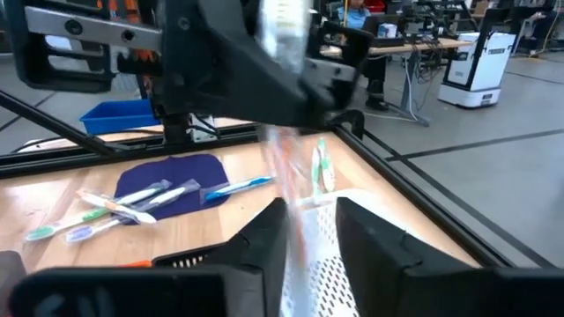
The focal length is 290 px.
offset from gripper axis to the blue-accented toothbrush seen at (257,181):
Left by 0.057 meters and down by 0.160 meters
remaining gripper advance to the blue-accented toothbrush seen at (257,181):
0.365 meters
